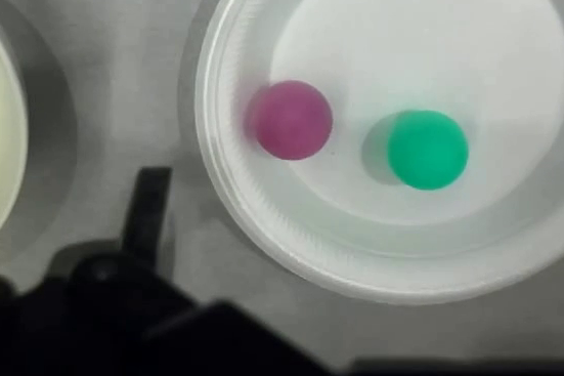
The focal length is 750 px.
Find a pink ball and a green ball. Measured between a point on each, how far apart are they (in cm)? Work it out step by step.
Pink ball: pixel (290, 113), depth ≈ 35.9 cm
Green ball: pixel (426, 138), depth ≈ 37.1 cm
Difference in the image plane ≈ 6.9 cm
Depth difference = 37.1 - 35.9 = 1.2 cm
Distance = √(difference in the image plane² + depth difference²) = √(6.9² + 1.2²) = 7.0 cm
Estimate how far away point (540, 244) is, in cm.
39.3
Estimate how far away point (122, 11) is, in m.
0.379
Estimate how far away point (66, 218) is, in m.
0.417
